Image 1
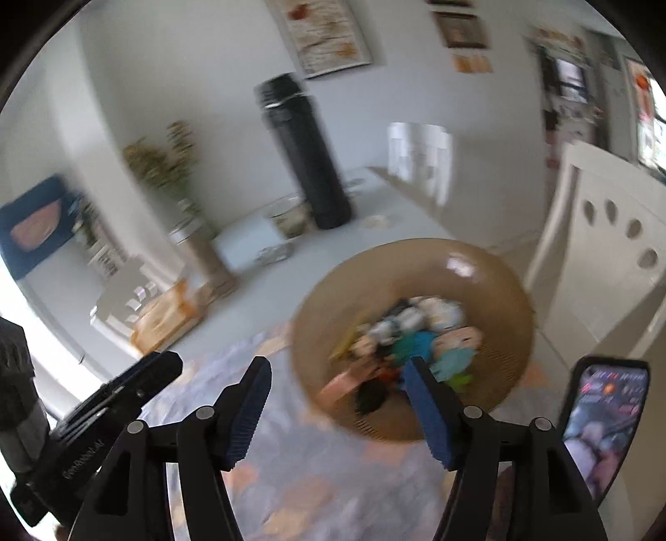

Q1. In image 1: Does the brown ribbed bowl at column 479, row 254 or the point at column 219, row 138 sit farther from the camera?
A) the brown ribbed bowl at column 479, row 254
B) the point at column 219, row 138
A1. B) the point at column 219, row 138

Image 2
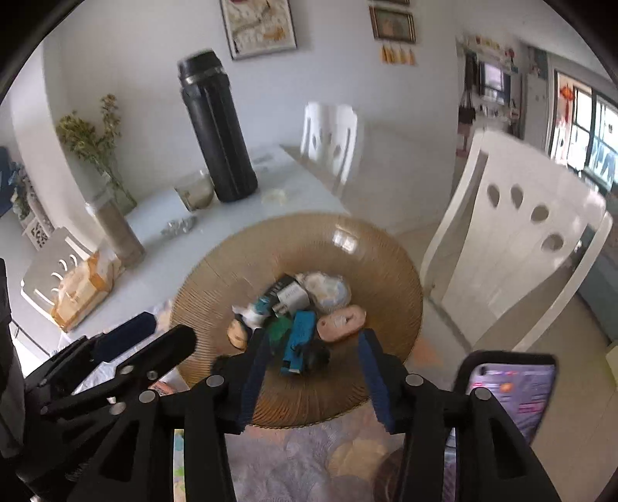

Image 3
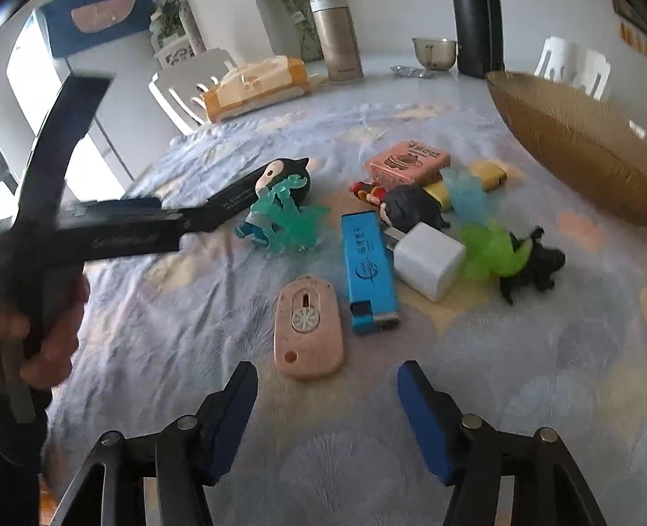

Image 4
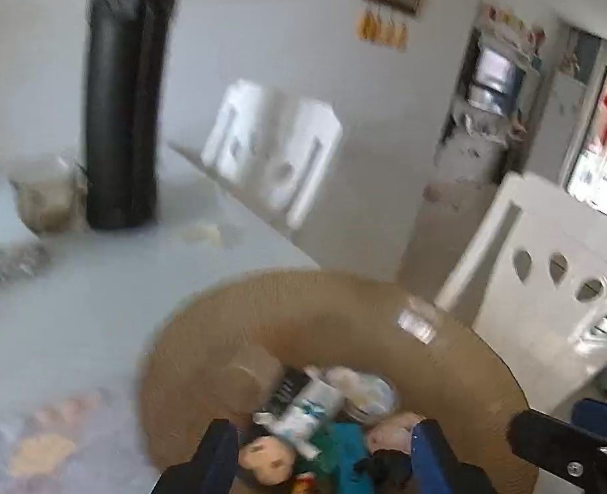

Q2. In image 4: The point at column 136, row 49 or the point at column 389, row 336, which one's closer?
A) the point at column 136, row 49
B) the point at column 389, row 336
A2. B) the point at column 389, row 336

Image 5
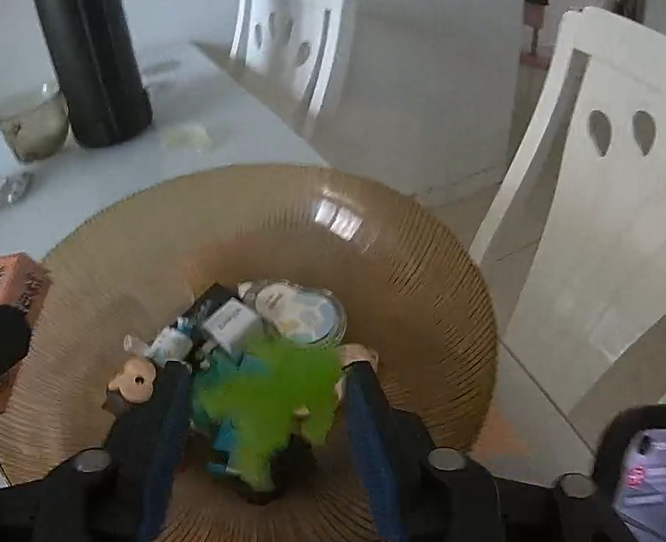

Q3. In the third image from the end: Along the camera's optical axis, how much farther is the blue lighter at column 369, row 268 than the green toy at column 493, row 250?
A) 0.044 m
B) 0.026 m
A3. B) 0.026 m

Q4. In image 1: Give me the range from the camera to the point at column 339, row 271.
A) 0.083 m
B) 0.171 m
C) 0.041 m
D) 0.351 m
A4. D) 0.351 m

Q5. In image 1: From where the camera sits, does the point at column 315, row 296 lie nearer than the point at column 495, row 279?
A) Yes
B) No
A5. B) No

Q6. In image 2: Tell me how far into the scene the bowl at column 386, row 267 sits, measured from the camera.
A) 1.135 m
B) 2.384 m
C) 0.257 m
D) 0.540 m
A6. C) 0.257 m

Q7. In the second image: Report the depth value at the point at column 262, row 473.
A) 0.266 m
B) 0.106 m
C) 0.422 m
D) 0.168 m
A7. D) 0.168 m

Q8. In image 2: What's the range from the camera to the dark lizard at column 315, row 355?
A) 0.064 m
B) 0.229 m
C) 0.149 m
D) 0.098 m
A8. B) 0.229 m

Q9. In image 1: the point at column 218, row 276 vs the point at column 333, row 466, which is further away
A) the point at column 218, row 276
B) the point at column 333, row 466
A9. A) the point at column 218, row 276

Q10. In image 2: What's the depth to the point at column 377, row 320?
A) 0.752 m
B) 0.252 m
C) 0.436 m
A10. B) 0.252 m

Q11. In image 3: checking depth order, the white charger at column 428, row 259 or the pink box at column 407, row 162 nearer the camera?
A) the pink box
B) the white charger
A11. B) the white charger

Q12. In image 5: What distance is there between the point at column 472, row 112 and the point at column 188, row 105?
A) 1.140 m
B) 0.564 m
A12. A) 1.140 m

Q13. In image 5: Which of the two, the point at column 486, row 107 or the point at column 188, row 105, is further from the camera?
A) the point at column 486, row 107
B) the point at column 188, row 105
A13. A) the point at column 486, row 107

